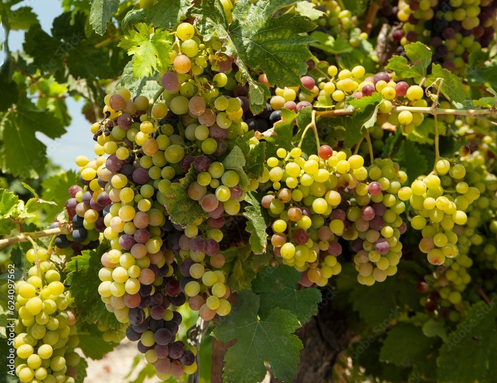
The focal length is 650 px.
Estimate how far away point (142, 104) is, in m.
0.665
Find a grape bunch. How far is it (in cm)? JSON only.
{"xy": [378, 221], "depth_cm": 73.1}
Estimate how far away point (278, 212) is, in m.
0.721
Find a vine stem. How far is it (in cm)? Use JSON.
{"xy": [36, 258], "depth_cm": 72.5}
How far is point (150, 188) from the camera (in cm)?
65.4
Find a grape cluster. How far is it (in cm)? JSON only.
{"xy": [440, 208], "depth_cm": 71.6}
